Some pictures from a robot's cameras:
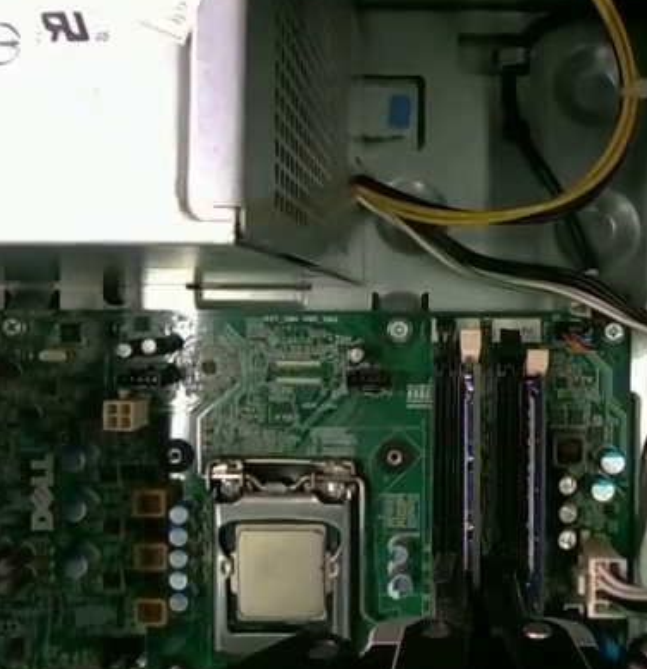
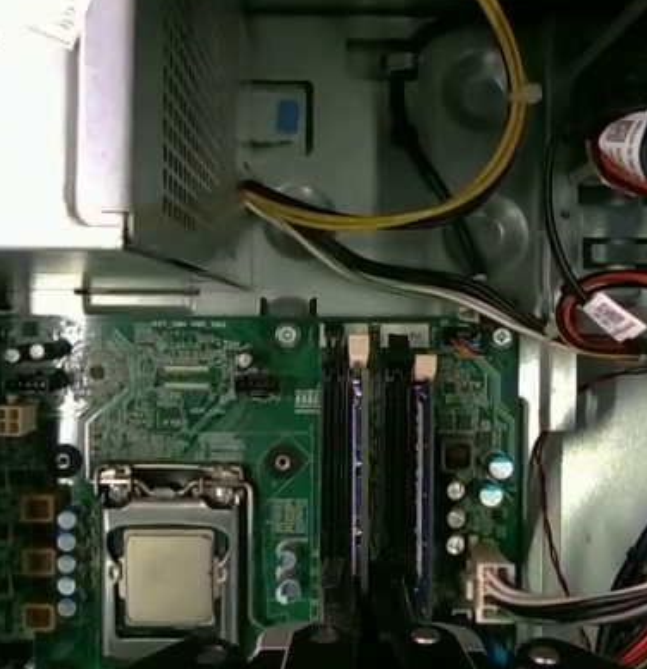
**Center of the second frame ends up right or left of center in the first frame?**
right

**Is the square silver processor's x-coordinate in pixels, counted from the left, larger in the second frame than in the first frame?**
no

